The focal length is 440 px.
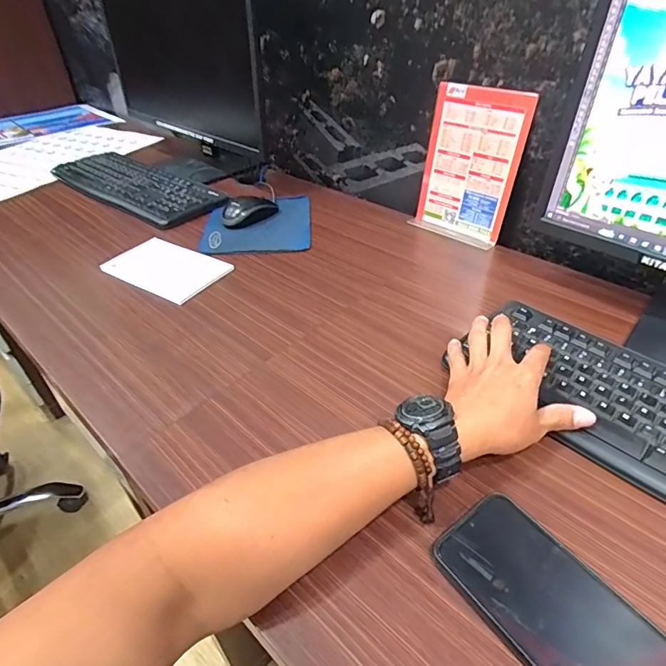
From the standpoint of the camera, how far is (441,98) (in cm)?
67.2

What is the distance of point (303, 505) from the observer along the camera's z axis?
0.943 ft

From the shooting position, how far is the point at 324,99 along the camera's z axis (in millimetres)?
839

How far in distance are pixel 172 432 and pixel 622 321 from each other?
532mm

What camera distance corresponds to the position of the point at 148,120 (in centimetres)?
128.3

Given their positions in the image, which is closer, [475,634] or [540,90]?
[475,634]

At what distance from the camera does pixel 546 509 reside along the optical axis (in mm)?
354

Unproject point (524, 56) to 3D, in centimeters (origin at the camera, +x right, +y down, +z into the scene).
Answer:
(25.1, -36.2, 57.5)

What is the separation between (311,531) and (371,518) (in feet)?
0.16

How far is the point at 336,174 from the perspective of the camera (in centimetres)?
90.4

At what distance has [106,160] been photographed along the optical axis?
41.88 inches

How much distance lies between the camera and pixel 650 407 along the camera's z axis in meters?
0.41

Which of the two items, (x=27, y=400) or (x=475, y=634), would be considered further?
(x=27, y=400)

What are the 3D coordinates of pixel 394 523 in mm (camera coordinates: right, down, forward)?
(48, 149, 345)

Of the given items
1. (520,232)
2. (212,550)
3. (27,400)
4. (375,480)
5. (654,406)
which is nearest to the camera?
(212,550)

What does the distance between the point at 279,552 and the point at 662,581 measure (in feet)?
0.89

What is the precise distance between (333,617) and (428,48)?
73.3 cm

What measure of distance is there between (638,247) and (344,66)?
566 mm

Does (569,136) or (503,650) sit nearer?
(503,650)

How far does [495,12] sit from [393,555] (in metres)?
0.66

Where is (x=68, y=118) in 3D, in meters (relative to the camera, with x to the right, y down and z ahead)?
(-0.846, -0.686, 1.401)

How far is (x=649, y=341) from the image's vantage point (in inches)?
19.36

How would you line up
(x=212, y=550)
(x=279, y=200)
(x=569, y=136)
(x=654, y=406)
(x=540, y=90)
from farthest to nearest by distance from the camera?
(x=279, y=200) > (x=540, y=90) > (x=569, y=136) > (x=654, y=406) > (x=212, y=550)
